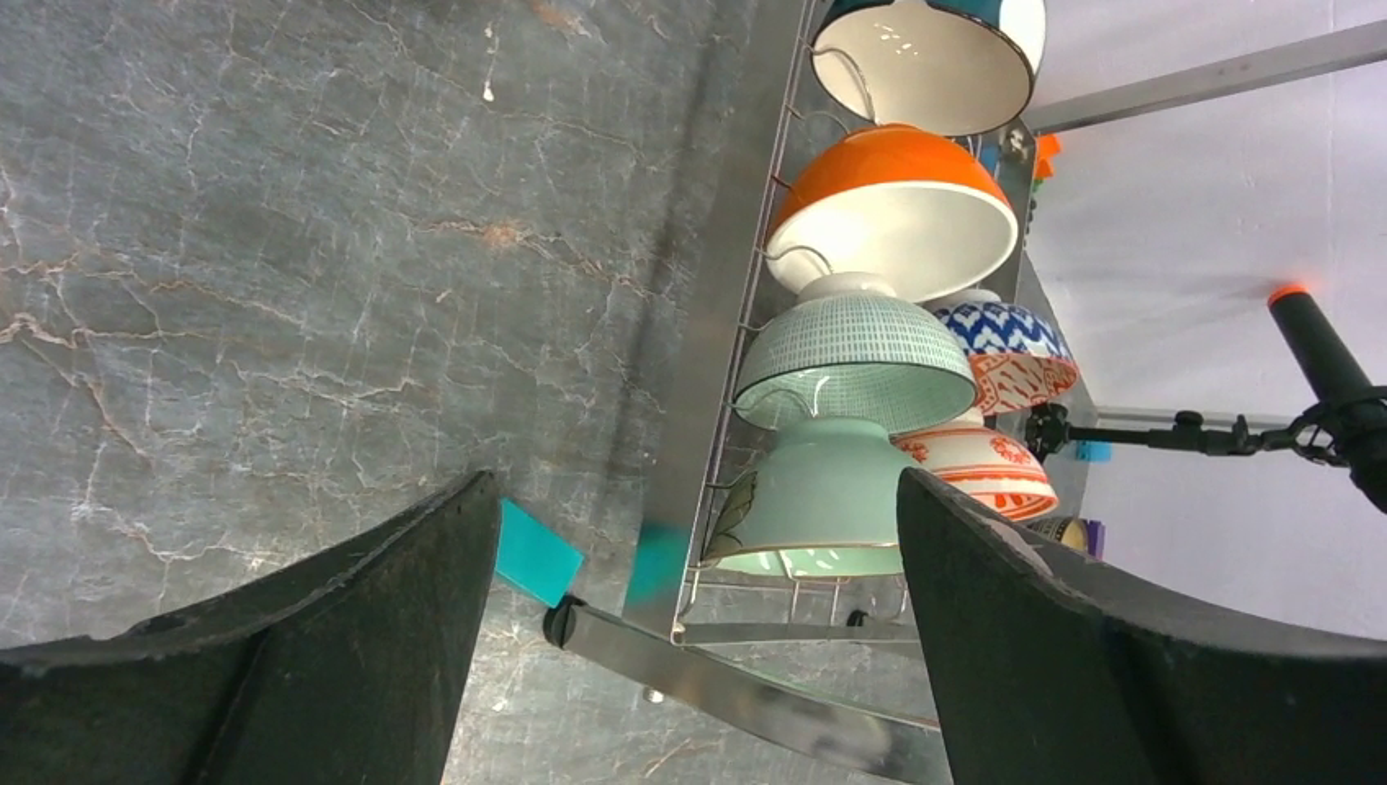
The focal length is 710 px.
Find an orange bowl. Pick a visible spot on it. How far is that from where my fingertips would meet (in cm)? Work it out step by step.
Where the fingertips would meet: pixel (694, 483), depth ≈ 14.9 cm
Orange bowl: pixel (903, 179), depth ≈ 29.2 cm
Ahead = object depth - fingertip depth = 29.2 - 14.9 = 14.3 cm
Right of the fingertips ≈ 8.5 cm
Down from the fingertips ≈ -10.8 cm
Total distance = √(ahead² + right² + down²) = √(14.3² + 8.5² + (-10.8)²) = 19.8 cm
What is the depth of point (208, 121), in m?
0.218
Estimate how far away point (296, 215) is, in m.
0.237
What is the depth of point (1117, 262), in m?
0.729
